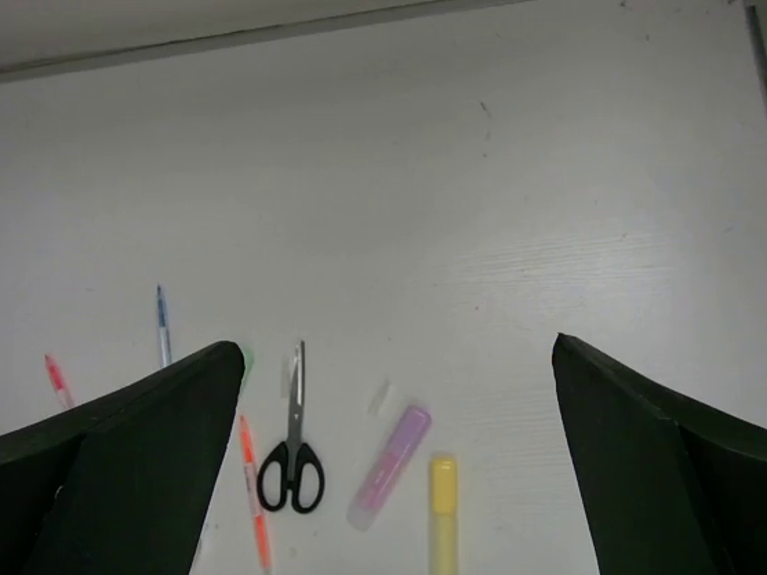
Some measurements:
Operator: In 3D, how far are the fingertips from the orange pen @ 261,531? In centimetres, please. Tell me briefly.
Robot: Looks like 43.1 centimetres.
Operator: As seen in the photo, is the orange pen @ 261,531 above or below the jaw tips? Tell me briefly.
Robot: In the photo, the orange pen @ 261,531 is below the jaw tips.
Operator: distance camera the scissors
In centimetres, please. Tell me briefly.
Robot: Its depth is about 50.7 centimetres.
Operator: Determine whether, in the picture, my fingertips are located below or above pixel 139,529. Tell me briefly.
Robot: In the picture, the fingertips are above pixel 139,529.
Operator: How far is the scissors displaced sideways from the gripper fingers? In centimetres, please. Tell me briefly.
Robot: Estimate: 10.9 centimetres left.
